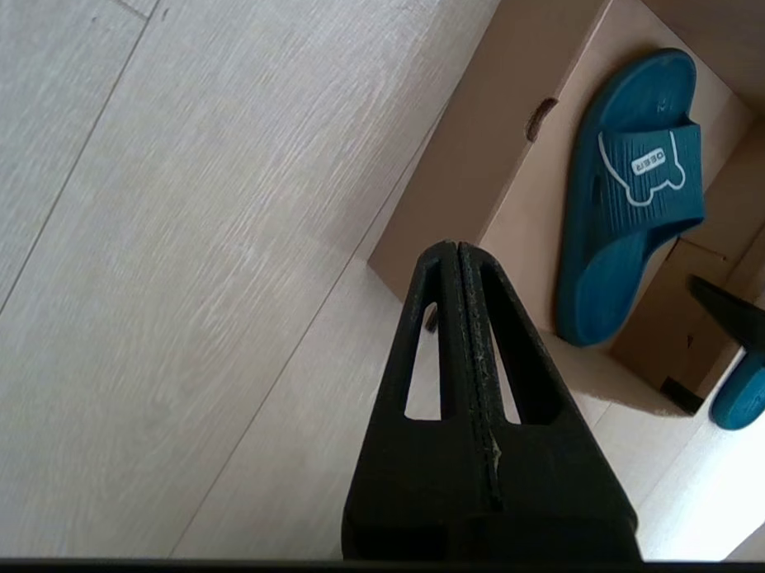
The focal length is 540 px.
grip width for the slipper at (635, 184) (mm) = 118
